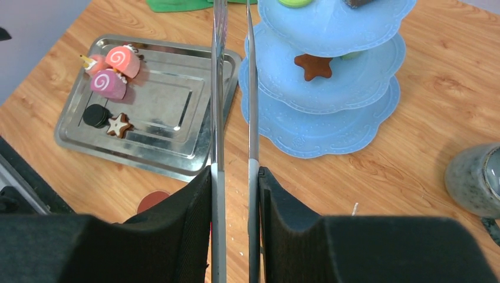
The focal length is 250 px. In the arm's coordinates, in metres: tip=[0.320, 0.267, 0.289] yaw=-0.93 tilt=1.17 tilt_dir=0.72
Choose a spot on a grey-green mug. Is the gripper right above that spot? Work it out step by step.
Grey-green mug: at (474, 180)
Going straight down, the gripper lands at: (273, 200)
Gap right in the picture ≈ 0.246 m
Gap up in the picture ≈ 0.019 m
Picture right, in the arm's axes = (cos(yaw), sin(yaw)) = (cos(-0.93), sin(-0.93)) = (0.598, -0.802)
Picture up, in the arm's axes = (-sin(yaw), cos(yaw)) = (0.802, 0.598)
Move = gap right × picture right + gap up × picture up = 0.246 × (0.598, -0.802) + 0.019 × (0.802, 0.598) = (0.162, -0.186) m
New position = tip + move = (0.320, 0.267) + (0.162, -0.186) = (0.482, 0.081) m
Length of the move = √(0.162² + (-0.186)²) = 0.247 m
Lined up (within 0.02 m)? 0.247 ≥ 0.02, so no
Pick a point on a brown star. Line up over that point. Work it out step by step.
Brown star: at (312, 65)
Going straight down, the gripper lands at: (273, 200)
Gap right in the picture ≈ 0.064 m
Gap up in the picture ≈ 0.162 m
Picture right, in the arm's axes = (cos(yaw), sin(yaw)) = (cos(-0.93), sin(-0.93)) = (0.598, -0.802)
Picture up, in the arm's axes = (-sin(yaw), cos(yaw)) = (0.802, 0.598)
Move = gap right × picture right + gap up × picture up = 0.064 × (0.598, -0.802) + 0.162 × (0.802, 0.598) = (0.168, 0.046) m
New position = tip + move = (0.320, 0.267) + (0.168, 0.046) = (0.488, 0.313) m
Length of the move = √(0.168² + 0.046²) = 0.174 m
Lined up to begin with (within 0.02 m)? 0.174 ≥ 0.02, so no
